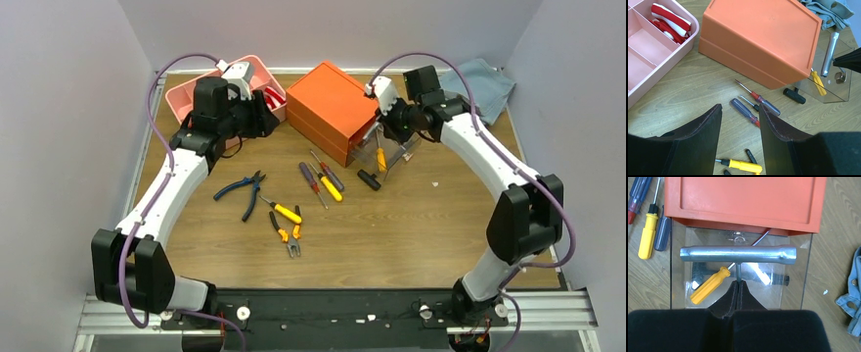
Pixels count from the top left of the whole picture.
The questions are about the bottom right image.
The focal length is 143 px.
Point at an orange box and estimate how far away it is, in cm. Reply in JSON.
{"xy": [744, 199], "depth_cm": 14.4}
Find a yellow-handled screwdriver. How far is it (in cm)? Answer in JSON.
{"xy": [710, 285], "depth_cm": 20.1}
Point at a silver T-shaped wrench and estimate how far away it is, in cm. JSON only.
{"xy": [738, 254], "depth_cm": 12.2}
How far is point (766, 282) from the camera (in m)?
0.316
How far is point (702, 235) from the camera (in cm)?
28.0
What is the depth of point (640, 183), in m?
0.237
